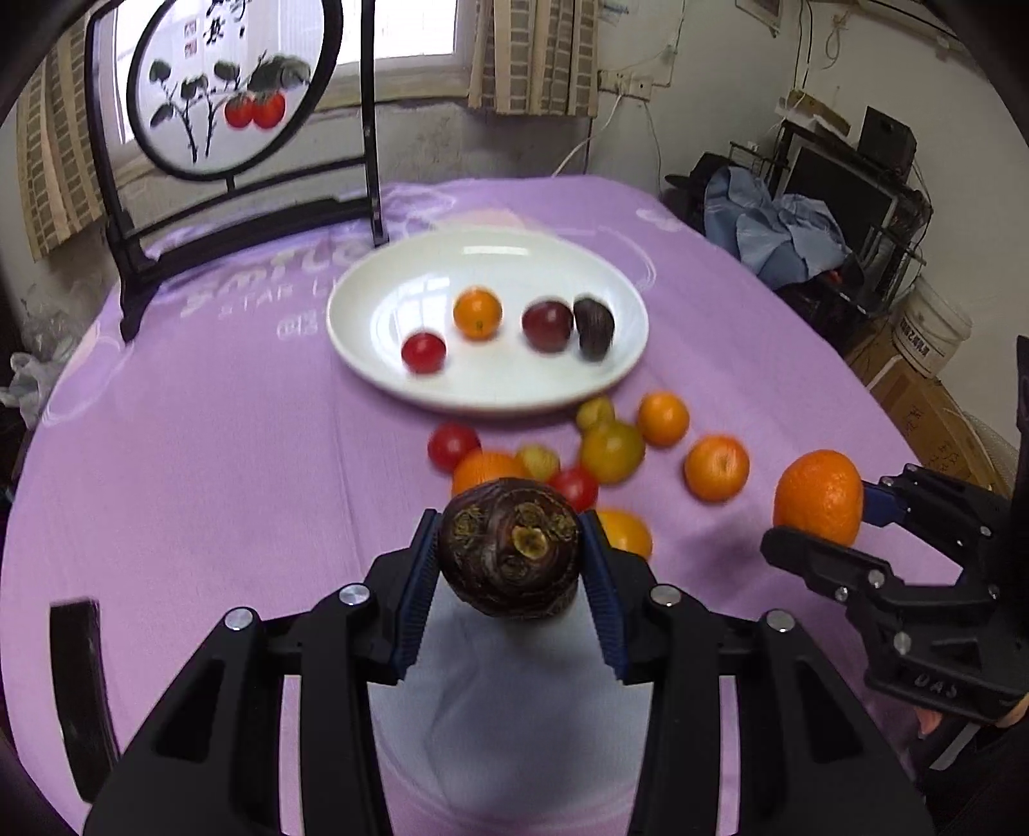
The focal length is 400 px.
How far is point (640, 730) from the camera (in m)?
0.14
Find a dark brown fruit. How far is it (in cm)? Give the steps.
Pixel: (509, 535)
Edge pixels: (438, 548), (578, 548)
Apparent span = 578 − 438 = 140 px
True span ≈ 3.8 cm
Depth = focal length × true span ÷ apparent span = 400 × 3.8 ÷ 140 = 10.9 cm
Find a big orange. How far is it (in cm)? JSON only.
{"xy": [820, 494], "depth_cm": 10.7}
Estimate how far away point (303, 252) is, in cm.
39.1
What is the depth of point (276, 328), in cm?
30.4
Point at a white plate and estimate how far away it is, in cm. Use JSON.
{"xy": [405, 285], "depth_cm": 34.0}
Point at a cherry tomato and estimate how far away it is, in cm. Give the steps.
Pixel: (451, 442)
Edge pixels: (432, 461), (470, 428)
Apparent span = √((470 − 432)² + (461 − 428)²) = 50 px
True span ≈ 2.9 cm
Depth = focal length × true span ÷ apparent span = 400 × 2.9 ÷ 50 = 23.2 cm
